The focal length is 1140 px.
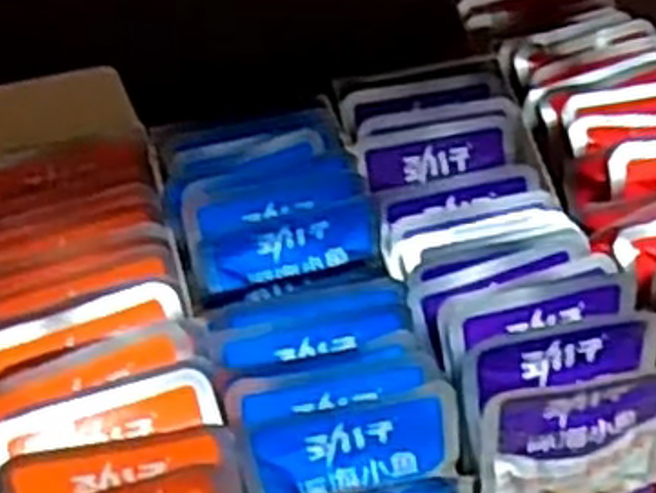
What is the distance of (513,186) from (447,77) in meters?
0.06

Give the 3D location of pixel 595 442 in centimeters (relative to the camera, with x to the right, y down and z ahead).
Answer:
(8.8, 6.5, 36.8)

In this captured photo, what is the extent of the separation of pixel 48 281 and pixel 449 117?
0.18 metres

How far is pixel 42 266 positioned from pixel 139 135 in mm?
74

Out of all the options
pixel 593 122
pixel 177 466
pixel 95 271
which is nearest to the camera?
pixel 177 466

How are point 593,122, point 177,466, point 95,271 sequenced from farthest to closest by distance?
point 593,122 → point 95,271 → point 177,466

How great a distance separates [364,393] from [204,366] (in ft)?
0.17

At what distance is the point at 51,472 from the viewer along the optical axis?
34.7cm

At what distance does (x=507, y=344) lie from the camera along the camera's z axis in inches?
14.52

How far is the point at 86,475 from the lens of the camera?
34.8 centimetres

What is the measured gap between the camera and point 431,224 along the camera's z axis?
0.45 meters

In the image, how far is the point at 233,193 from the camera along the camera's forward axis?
434 mm

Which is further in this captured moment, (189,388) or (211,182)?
(211,182)

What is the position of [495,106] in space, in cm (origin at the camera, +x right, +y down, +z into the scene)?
(7.1, -6.0, 48.1)

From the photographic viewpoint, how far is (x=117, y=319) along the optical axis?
1.301ft

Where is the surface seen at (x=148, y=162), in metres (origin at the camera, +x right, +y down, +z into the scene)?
(-0.069, -0.032, 0.456)

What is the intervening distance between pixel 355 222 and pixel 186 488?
135mm

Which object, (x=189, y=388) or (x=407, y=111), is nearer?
(x=189, y=388)

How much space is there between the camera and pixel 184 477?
13.55 inches

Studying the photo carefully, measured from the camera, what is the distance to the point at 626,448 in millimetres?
382

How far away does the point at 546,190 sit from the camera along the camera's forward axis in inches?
17.95

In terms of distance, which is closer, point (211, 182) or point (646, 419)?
point (646, 419)

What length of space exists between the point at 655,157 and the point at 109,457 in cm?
23.8
